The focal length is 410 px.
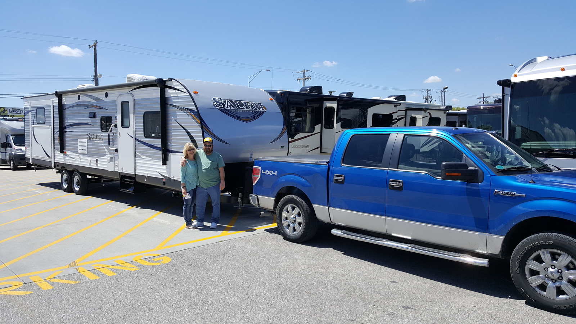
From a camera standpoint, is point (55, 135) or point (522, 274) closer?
point (522, 274)

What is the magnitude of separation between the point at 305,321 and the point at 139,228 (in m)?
5.29

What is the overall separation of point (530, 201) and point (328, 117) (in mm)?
9984

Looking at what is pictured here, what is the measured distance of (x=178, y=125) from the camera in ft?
29.3

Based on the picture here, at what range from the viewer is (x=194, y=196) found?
830cm

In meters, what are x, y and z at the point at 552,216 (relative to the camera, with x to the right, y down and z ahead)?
(2.72, 0.56, 4.23)

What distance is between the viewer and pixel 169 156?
9141 millimetres

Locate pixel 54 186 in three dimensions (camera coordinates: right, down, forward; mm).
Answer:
(-8456, 879, 14898)

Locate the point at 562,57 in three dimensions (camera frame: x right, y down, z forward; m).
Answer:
(4.84, -1.84, 7.27)

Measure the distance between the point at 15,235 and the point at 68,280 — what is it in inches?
129

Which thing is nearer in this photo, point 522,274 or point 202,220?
point 522,274

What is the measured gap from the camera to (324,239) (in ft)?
23.8

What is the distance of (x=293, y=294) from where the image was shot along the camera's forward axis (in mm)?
4797

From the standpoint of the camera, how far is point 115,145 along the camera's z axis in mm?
10656

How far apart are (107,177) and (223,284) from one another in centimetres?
735

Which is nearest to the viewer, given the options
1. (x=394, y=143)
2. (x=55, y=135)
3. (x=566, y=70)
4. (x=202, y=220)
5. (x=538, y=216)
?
(x=538, y=216)

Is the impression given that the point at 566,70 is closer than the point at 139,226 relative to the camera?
Yes

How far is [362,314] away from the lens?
4.25 m

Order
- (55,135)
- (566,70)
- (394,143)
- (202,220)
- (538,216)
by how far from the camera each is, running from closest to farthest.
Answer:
(538,216)
(394,143)
(566,70)
(202,220)
(55,135)

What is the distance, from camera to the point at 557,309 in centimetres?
418

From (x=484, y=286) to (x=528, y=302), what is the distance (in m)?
0.64

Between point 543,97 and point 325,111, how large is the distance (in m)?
7.52

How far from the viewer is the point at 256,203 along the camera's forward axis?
775 centimetres
